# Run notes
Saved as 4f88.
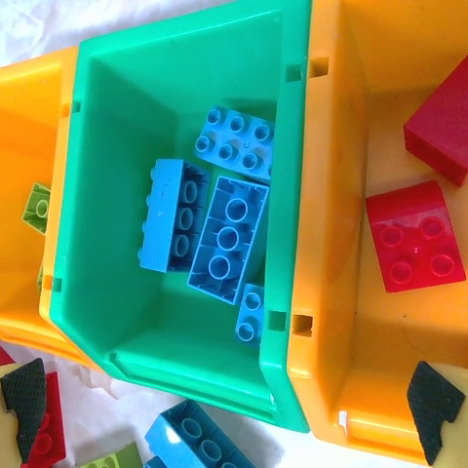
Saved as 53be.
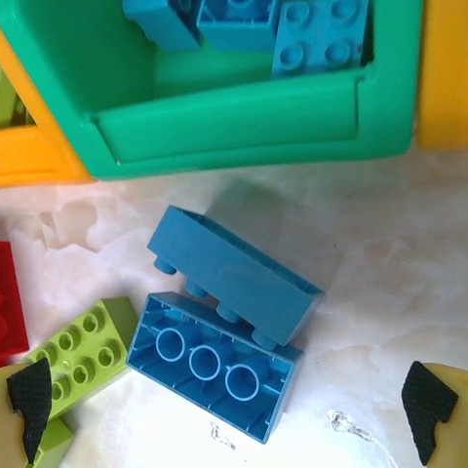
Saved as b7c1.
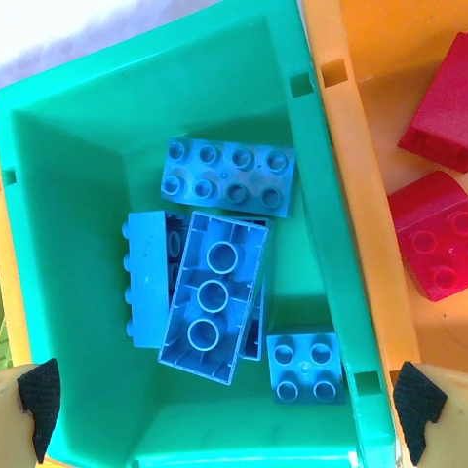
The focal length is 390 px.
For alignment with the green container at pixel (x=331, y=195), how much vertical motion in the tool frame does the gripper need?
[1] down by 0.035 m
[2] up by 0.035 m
[2] up by 0.035 m
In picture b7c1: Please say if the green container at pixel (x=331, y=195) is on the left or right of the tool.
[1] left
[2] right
[2] right
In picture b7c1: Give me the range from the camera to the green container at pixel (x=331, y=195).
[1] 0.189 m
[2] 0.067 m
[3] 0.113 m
[3] 0.113 m
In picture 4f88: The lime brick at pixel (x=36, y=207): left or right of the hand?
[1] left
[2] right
[1] left
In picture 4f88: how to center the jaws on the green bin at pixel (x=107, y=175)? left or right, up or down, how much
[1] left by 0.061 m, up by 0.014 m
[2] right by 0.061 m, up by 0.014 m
[1] left by 0.061 m, up by 0.014 m
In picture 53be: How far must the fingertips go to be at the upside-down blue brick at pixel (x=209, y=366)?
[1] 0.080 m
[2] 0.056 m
[2] 0.056 m
